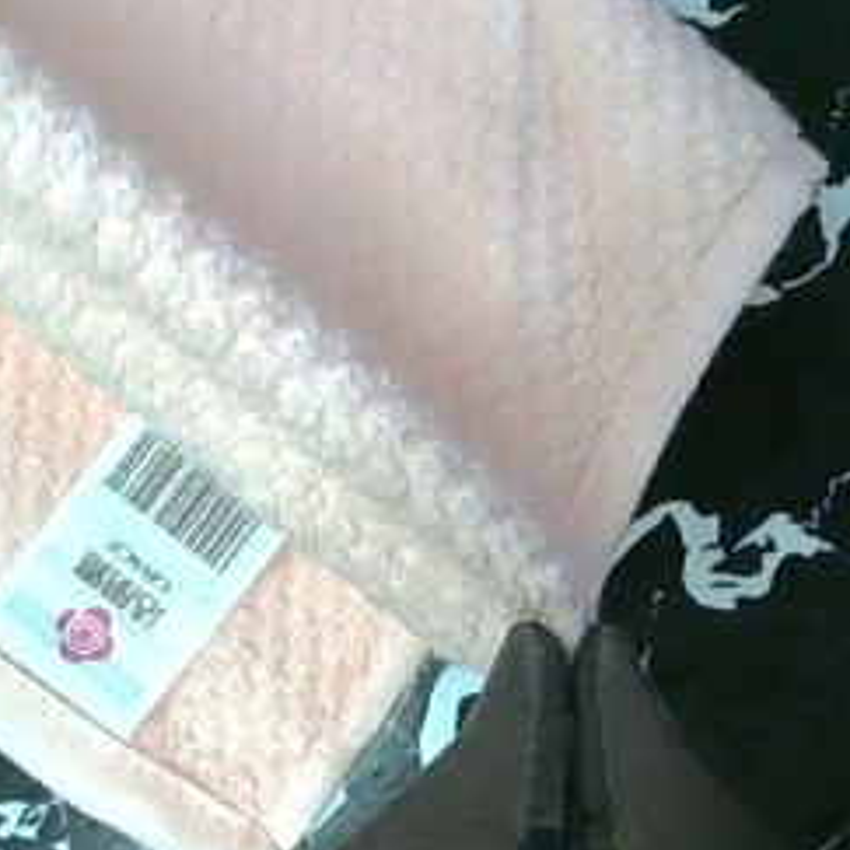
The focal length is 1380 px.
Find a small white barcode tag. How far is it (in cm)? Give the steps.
Position in the image: (138, 568)
Edges: (51, 519), (204, 642)
Size in the image = √((204 − 51)² + (642 − 519)²) = 196 px
Actual size ≈ 3.0 cm
Depth = focal length × actual size ÷ size in the image = 1380 × 3.0 ÷ 196 = 21.1 cm
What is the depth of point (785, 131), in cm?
17.8
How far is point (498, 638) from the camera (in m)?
0.150
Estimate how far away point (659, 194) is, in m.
0.177
